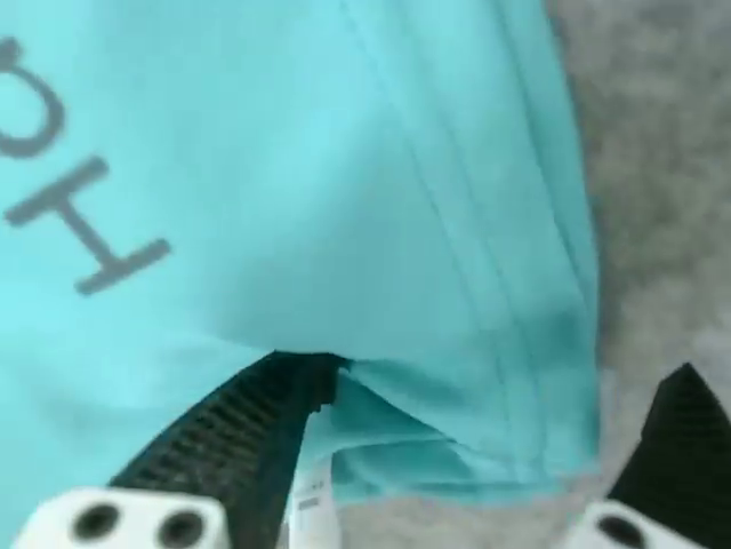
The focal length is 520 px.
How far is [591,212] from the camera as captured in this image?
101 mm

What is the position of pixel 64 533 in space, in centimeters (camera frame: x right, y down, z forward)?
(-4.0, 3.6, 7.0)

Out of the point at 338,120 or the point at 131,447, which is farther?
the point at 131,447

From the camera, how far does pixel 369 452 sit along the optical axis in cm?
13.8

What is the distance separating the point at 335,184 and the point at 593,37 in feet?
0.162

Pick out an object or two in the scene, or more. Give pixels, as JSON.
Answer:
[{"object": "teal shirt", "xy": [287, 172]}]

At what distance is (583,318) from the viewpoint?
0.111 m

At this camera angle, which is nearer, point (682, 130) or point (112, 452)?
point (682, 130)

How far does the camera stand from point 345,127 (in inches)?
3.64

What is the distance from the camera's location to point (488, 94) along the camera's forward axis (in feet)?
0.287

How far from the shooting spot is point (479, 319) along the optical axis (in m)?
0.110

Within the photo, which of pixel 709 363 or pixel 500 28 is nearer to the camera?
pixel 500 28

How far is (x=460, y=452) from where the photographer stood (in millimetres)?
134

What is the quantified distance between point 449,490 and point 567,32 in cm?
11.4

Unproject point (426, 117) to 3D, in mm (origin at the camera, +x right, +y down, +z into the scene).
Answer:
(12, -26, 90)

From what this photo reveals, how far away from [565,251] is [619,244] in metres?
0.012

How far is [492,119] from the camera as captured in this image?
90mm
